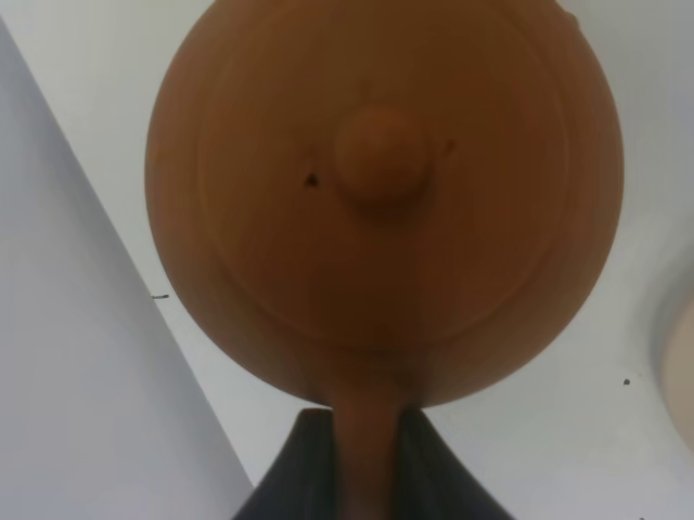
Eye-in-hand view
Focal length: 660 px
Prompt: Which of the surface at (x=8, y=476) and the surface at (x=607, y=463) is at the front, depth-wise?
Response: The surface at (x=607, y=463).

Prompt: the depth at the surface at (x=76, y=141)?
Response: 0.253 m.

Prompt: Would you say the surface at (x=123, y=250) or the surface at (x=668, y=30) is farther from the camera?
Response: The surface at (x=123, y=250).

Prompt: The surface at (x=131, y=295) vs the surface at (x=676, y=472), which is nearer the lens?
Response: The surface at (x=676, y=472).

